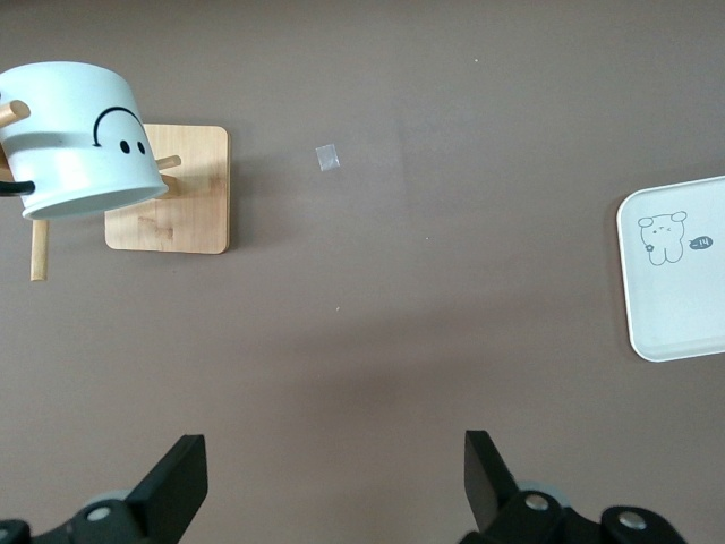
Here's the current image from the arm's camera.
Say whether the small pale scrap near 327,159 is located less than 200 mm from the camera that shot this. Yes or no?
No

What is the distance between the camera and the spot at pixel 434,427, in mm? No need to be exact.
About 583 mm

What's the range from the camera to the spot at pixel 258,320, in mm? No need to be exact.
About 578 mm

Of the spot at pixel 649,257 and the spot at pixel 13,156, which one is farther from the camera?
The spot at pixel 649,257

